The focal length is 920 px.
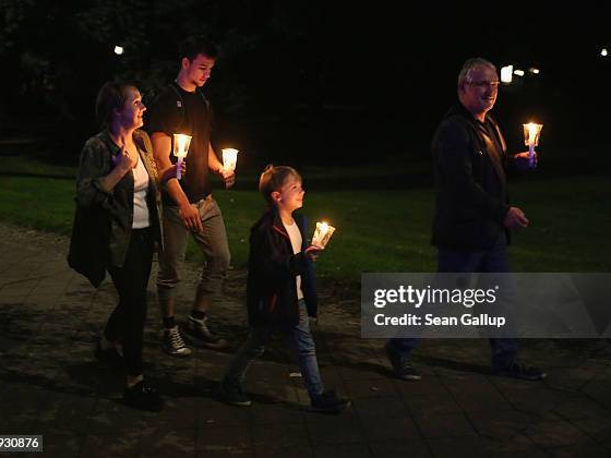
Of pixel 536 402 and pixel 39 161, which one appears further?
pixel 39 161

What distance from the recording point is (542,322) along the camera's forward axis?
7118mm

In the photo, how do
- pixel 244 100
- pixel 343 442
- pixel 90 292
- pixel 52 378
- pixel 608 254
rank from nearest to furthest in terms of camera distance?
pixel 343 442
pixel 52 378
pixel 90 292
pixel 608 254
pixel 244 100

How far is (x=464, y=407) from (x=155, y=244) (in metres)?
2.20

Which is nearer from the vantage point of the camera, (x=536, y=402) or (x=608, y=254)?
(x=536, y=402)

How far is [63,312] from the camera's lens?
7385 millimetres

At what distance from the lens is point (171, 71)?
22.9 m

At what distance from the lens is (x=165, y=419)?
5074 mm

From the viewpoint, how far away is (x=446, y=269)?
5836mm

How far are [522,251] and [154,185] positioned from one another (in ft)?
23.1

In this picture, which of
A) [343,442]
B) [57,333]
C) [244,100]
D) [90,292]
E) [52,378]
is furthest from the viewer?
[244,100]

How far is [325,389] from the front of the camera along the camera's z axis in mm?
5618

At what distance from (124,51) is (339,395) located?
1777 cm

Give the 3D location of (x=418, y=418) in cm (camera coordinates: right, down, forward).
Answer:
(63, 106, 513)

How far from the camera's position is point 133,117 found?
17.3 feet

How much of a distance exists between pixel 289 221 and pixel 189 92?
4.70 ft

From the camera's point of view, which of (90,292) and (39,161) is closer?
(90,292)

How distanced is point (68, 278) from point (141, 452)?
14.0ft

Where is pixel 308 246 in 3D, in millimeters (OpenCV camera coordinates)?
(15, 101, 5129)

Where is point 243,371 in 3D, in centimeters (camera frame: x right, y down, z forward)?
(-36, 83, 530)

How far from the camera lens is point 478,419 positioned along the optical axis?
16.7 feet

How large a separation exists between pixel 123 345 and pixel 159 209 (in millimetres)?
825

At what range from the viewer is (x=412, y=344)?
5.80m
